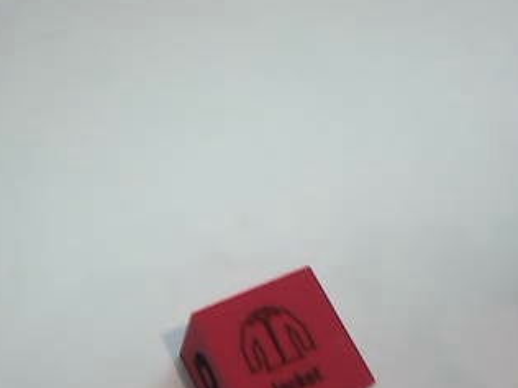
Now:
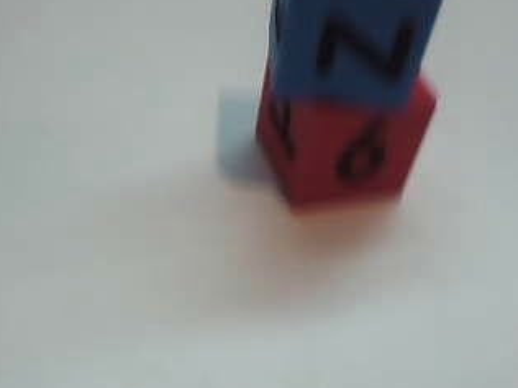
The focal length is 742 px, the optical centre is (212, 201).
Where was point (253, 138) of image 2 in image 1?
[181, 360]
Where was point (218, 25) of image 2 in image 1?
[126, 179]
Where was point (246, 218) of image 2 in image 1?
out of view
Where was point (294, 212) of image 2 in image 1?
out of view
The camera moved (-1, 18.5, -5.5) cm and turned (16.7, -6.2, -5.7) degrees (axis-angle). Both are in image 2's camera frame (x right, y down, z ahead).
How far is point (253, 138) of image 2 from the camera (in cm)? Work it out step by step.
Match in image 1: (181, 360)
Lens distortion: small
Corrected for the turn = (181, 360) rotated by (-16.7, 6.2, 5.7) degrees = (234, 608)
Shift in y = 608 - 138 = 470 px
Pixels from centre = 608 - 201 = 407 px
Depth = (focal length * move down - pixels from centre * move ahead) / shift = (742 * 18.5 - 407 * (-5.5)) / 470 = (13727 - (-2238.5)) / 470 = 15965.5 / 470 = 34.0 cm
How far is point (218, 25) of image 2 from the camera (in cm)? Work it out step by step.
Match in image 1: (126, 179)
Lens distortion: small
Corrected for the turn = (126, 179) rotated by (-16.7, 6.2, 5.7) degrees = (197, 394)
Shift in y = 394 - 25 = 369 px
Pixels from centre = 394 - 201 = 193 px
Depth = (focal length * move down - pixels from centre * move ahead) / shift = (742 * 18.5 - 193 * (-5.5)) / 369 = (13727 - (-1061.5)) / 369 = 14788.5 / 369 = 40.1 cm
